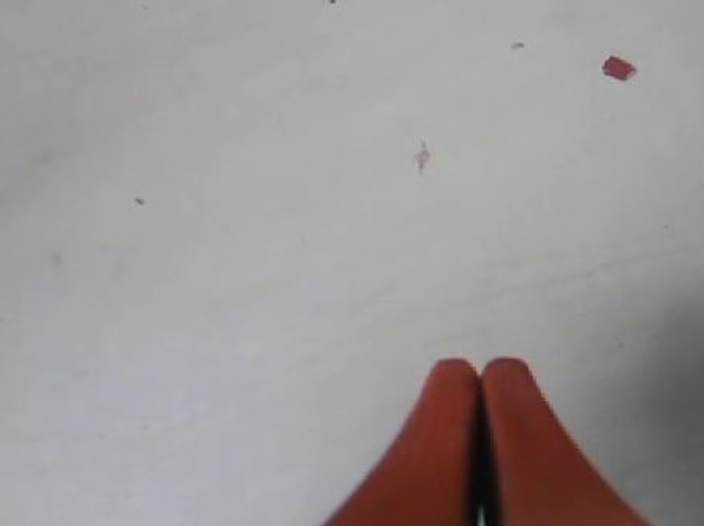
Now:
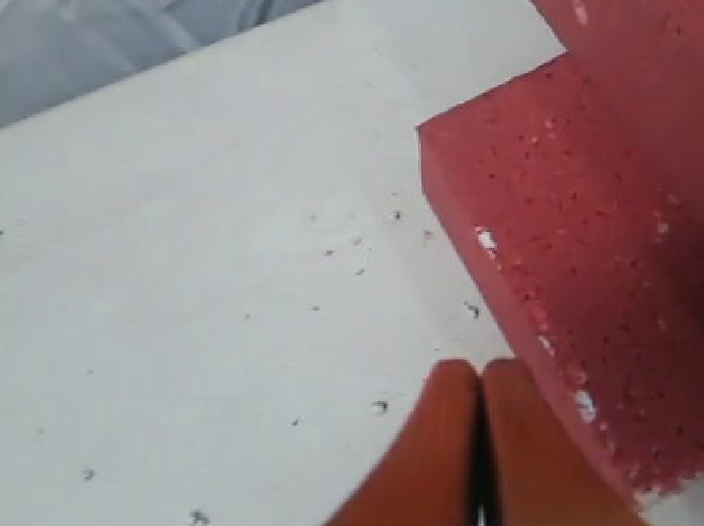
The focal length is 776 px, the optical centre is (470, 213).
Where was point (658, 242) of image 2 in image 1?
out of view
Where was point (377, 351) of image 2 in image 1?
out of view
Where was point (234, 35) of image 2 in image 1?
out of view
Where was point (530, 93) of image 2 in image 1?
out of view
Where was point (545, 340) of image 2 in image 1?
out of view
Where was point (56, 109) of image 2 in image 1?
out of view
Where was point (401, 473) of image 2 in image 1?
on the gripper
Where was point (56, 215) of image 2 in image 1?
out of view
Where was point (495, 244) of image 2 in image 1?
out of view
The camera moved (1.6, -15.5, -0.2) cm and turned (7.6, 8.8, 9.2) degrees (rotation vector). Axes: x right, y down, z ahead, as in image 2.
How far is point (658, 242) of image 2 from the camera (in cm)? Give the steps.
In image 1: out of view, so can't triangulate
Depth by eye ≈ 21.2 cm
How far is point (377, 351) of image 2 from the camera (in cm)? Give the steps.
In image 1: out of view, so can't triangulate
Depth by eye ≈ 24.6 cm
